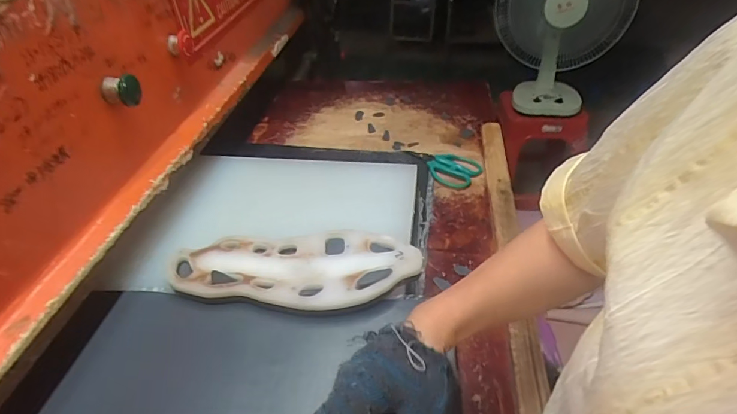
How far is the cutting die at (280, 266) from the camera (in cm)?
50.0
